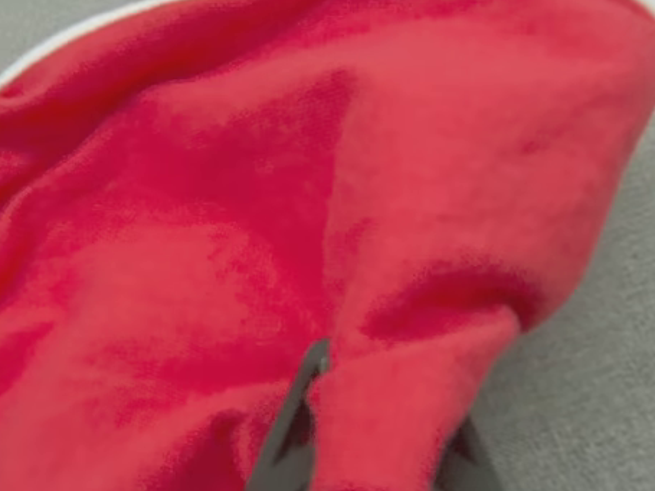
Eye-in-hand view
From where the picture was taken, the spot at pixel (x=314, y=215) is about 11.3 cm away.
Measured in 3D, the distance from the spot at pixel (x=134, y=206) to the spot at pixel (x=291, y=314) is 3.6 cm.
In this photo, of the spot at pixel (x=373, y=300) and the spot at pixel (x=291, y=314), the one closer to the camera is the spot at pixel (x=373, y=300).
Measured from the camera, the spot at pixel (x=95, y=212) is 12.8 cm away.
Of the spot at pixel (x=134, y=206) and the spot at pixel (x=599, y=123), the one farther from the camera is the spot at pixel (x=134, y=206).
